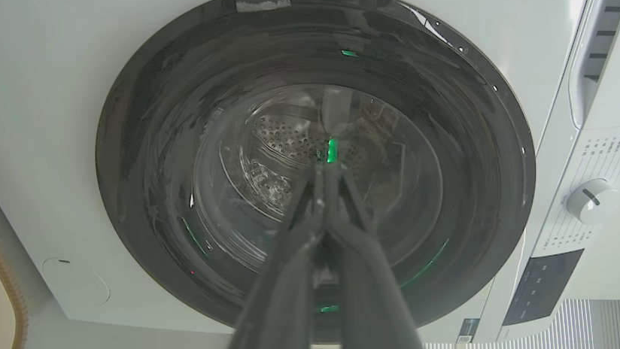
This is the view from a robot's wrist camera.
(1) How far is point (541, 118) from me, looking through this camera in inches?
Solution: 15.3
(2) I want to know how far point (501, 177) is from the camera. I need it in inches.
Solution: 15.3
(3) Tell me if point (436, 162) is beyond 10 inches from the camera.
Solution: Yep.
